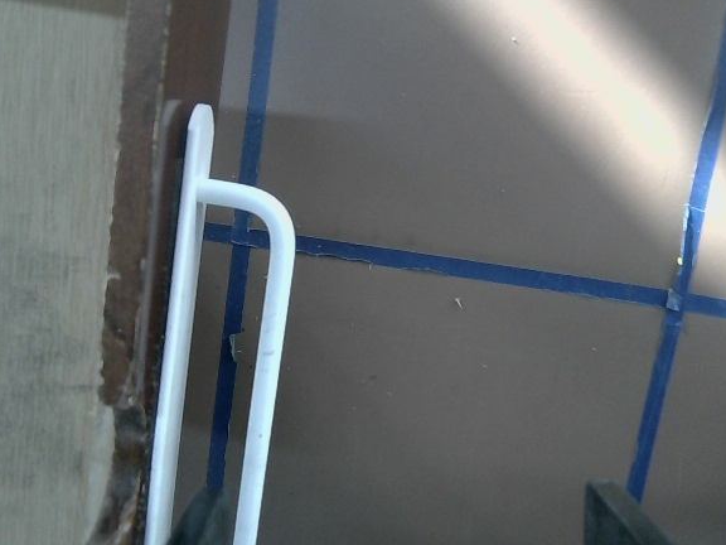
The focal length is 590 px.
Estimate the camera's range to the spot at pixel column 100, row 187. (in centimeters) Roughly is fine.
It's about 20 centimeters away.
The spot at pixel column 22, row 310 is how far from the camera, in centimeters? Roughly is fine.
20 centimeters or so.
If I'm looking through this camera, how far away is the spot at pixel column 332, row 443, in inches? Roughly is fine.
13 inches from the camera.
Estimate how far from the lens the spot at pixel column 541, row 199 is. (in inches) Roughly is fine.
It's roughly 12 inches from the lens.
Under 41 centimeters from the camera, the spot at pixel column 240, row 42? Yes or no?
yes
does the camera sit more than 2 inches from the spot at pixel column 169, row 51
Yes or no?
yes
